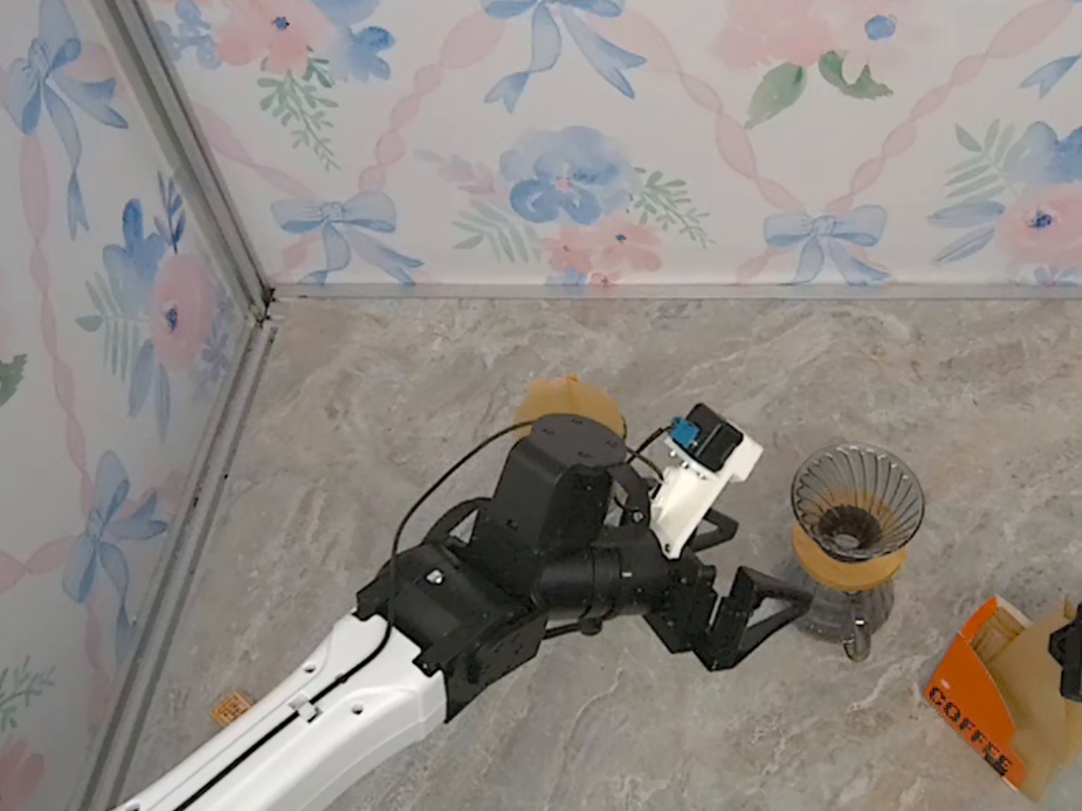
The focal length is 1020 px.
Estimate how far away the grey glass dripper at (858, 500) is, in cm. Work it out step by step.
Actual size: about 10.7 cm
Opposite edges: (858, 441), (858, 560)
Size in the image = 560 - 441 = 119 px
Depth = focal length * actual size / size in the image = 1020 * 10.7 / 119 = 91.7 cm
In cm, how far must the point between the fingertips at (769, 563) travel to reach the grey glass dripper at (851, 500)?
20.1
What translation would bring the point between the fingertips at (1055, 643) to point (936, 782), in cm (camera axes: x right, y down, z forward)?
-6.9, 14.1, 9.2
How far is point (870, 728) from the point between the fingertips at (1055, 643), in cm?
20.1
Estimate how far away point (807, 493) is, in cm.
87.2
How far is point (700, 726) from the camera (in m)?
0.908
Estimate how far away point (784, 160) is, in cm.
114.9
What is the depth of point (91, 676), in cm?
94.8
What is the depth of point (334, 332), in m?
1.213
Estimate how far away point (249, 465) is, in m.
1.097
